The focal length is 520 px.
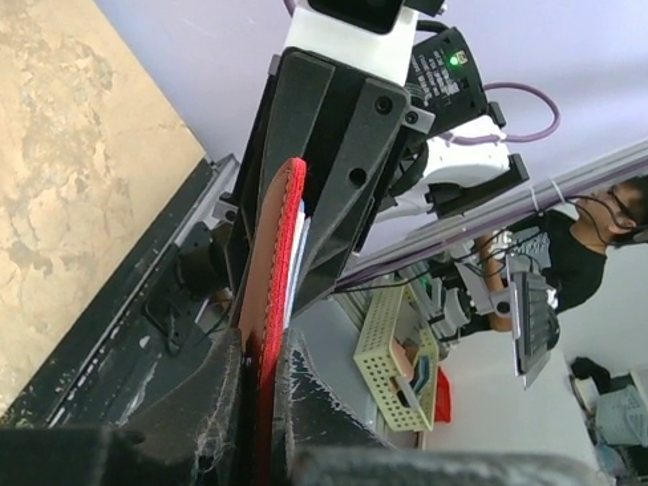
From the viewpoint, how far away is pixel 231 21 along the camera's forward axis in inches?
30.26

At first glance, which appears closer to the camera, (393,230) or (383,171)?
(383,171)

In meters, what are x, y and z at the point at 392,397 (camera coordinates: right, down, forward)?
(0.132, 0.301, 1.008)

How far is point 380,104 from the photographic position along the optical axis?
0.229 m

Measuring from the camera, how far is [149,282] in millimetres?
623

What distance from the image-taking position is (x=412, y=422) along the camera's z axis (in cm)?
101.8

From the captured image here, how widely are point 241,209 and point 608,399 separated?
3.312 metres

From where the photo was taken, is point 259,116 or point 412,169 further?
point 412,169

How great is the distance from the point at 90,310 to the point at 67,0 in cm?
44.1

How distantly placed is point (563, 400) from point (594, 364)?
299 mm

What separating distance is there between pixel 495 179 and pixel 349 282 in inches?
18.71

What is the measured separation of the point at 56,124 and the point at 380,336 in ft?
2.254

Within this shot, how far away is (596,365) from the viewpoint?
122.23 inches

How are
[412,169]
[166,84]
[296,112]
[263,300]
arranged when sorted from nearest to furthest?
[263,300] < [296,112] < [412,169] < [166,84]

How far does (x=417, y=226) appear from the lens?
0.935m

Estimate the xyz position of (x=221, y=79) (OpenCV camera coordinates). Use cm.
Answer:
(-16.5, -26.1, 81.9)

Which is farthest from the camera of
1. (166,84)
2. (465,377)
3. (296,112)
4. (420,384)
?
(465,377)

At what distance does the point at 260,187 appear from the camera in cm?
21.8

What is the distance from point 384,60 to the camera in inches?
9.29

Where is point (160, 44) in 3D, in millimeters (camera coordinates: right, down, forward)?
(-257, -311, 798)

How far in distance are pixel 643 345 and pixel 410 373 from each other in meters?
2.524

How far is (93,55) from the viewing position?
0.690 metres

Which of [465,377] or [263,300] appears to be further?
[465,377]
